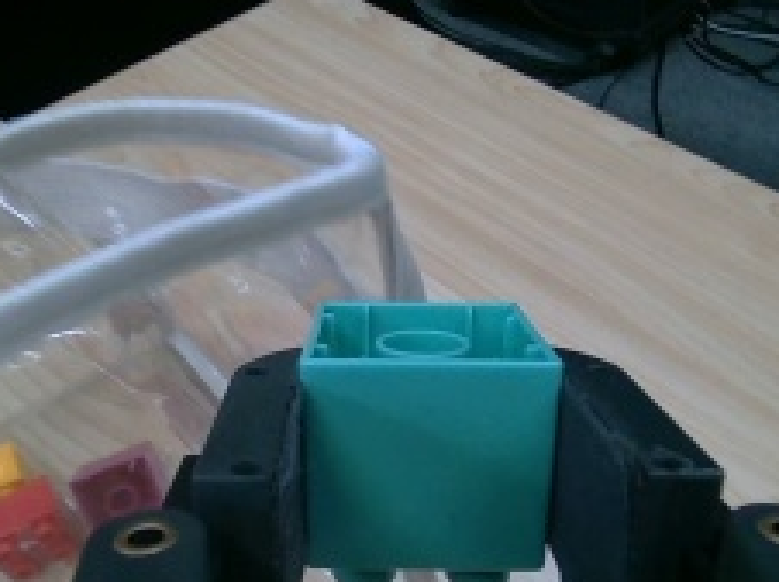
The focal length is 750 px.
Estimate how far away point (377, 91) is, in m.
0.513
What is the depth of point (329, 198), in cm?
13.0
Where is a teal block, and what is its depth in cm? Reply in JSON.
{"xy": [432, 377], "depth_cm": 8.4}
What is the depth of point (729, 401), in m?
0.342
